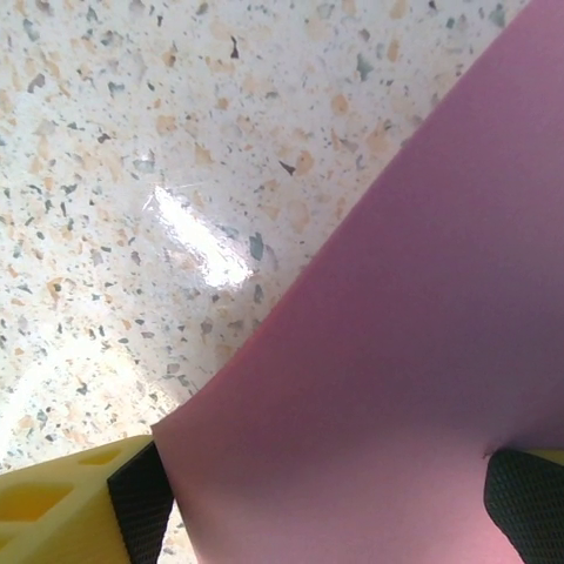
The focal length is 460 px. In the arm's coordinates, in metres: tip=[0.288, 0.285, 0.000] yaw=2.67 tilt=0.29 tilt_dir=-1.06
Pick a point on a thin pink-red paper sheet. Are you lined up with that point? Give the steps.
Thin pink-red paper sheet: at (514, 290)
Spot straight below the gripper: (345, 457)
Gap right in the image ≈ 0.029 m
Gap up in the image ≈ 0.036 m
Image right, in the arm's axes = (cos(yaw), sin(yaw)) = (cos(2.67), sin(2.67)) = (-0.891, 0.454)
Image up, in the arm's axes = (-sin(yaw), cos(yaw)) = (-0.454, -0.891)
Move = gap right · image right + gap up · image up = 0.029 · (-0.891, 0.454) + 0.036 · (-0.454, -0.891) = (-0.042, -0.019) m
New position = tip + move = (0.288, 0.285) + (-0.042, -0.019) = (0.246, 0.266) m
Length of the move = √((-0.042)² + (-0.019)²) = 0.046 m
Lined up (within 0.02 m)? 0.046 ≥ 0.02, so no
